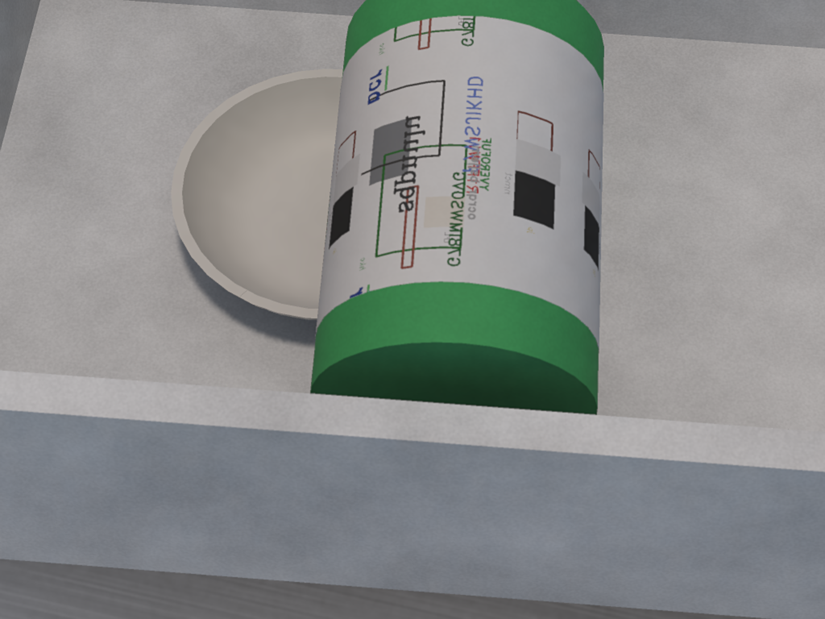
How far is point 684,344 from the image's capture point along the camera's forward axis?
481 mm

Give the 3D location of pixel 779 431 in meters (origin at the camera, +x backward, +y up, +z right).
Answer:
(-0.382, -0.026, 0.079)

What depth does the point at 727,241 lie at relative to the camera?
1.642 feet

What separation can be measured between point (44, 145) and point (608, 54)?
0.563 feet

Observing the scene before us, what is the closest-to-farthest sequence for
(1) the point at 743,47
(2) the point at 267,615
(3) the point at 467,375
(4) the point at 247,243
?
(3) the point at 467,375 → (2) the point at 267,615 → (4) the point at 247,243 → (1) the point at 743,47

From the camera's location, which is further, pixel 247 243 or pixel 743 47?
pixel 743 47

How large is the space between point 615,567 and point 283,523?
0.08m

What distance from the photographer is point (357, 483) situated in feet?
1.30

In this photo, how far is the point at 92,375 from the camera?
0.47 metres

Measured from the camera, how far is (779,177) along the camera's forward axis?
0.51 metres

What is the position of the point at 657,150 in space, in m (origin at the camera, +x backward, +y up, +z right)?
(-0.519, 0.047, 0.072)

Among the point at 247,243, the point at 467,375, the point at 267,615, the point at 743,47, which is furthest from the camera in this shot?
the point at 743,47

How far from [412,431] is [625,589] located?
0.08 meters

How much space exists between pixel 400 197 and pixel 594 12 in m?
0.16

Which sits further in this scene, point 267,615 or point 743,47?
point 743,47

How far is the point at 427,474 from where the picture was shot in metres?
0.39

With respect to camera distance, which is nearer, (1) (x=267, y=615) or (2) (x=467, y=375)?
(2) (x=467, y=375)

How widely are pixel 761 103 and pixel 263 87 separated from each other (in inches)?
5.89

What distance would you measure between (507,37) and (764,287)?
118 mm

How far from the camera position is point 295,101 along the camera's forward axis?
50.8 centimetres

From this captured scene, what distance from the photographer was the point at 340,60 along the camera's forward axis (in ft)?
1.76

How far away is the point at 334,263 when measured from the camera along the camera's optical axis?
1.354 ft

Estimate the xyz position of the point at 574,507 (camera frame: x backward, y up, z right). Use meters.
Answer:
(-0.399, -0.045, 0.036)
